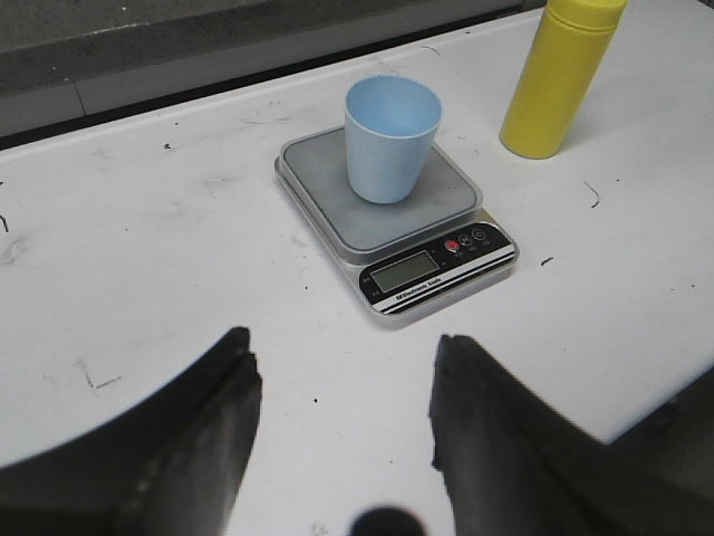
(1) How far back is the spot at (350, 78) relative to the spot at (229, 343), as seen by the camera (metres)?
Solution: Approx. 0.535 m.
(2) Estimate the distance between the camera and the spot at (22, 251). Answer in metres.
Solution: Approx. 0.448 m.
(3) Tell me the distance between the spot at (66, 405) and the spot at (350, 78). Answer in metres.
Solution: Approx. 0.446 m.
